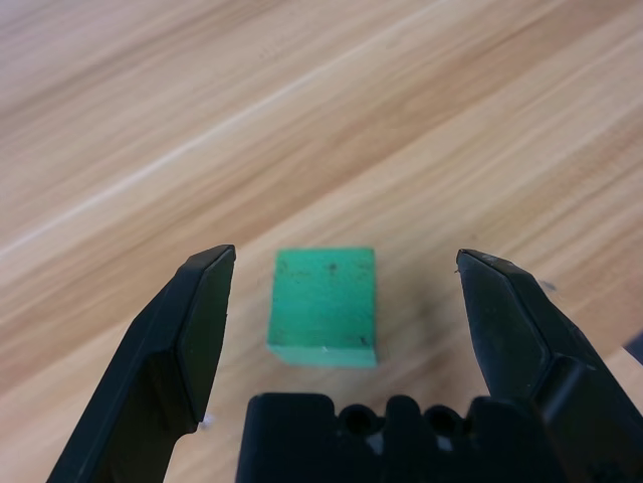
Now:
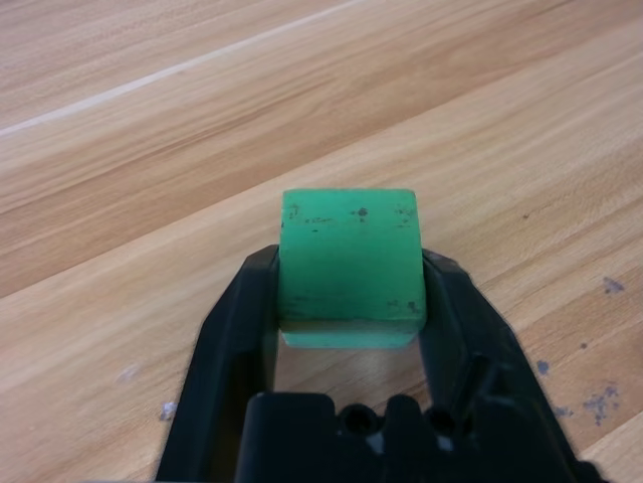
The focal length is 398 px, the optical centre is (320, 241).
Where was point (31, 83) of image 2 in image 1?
[76, 174]
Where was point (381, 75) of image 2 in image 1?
[350, 130]
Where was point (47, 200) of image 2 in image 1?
[100, 269]
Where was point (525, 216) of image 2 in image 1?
[474, 237]
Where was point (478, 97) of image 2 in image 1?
[431, 138]
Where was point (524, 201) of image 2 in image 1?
[472, 224]
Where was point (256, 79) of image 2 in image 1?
[249, 148]
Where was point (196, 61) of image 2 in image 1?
[200, 138]
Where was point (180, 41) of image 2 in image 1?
[186, 123]
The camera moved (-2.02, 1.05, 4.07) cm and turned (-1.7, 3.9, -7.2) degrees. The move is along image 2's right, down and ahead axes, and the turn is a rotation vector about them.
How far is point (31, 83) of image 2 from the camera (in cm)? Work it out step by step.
In image 1: (76, 174)
Lens distortion: small
Corrected for the turn = (76, 174) rotated by (1.7, -3.9, 7.2) degrees = (47, 125)
Shift in y = 125 − 83 = 42 px
Pixels from centre = 125 − 241 = -116 px
Depth = (focal length × move down − pixels from centre × move ahead) ÷ shift = (398 × 1.05 − (-116) × 4.07) ÷ 42 = (417.9 − (-472.12)) ÷ 42 = 890.02 ÷ 42 = 21.2 cm
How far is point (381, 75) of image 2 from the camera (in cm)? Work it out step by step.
In image 1: (350, 130)
Lens distortion: small
Corrected for the turn = (350, 130) rotated by (1.7, -3.9, 7.2) degrees = (338, 121)
Shift in y = 121 − 75 = 46 px
Pixels from centre = 121 − 241 = -120 px
Depth = (focal length × move down − pixels from centre × move ahead) ÷ shift = (398 × 1.05 − (-120) × 4.07) ÷ 46 = (417.9 − (-488.4)) ÷ 46 = 906.3 ÷ 46 = 19.7 cm
